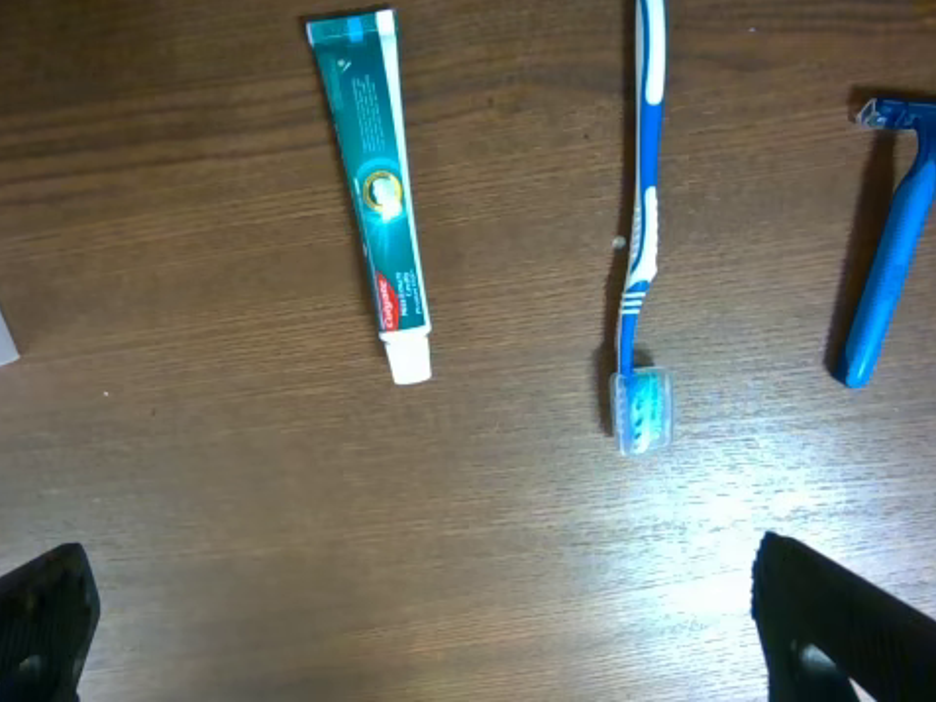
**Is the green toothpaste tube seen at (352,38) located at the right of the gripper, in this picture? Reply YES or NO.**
NO.

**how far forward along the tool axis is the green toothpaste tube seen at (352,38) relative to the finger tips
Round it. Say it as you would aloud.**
Twenty centimetres.

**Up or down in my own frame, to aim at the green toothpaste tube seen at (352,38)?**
Up.

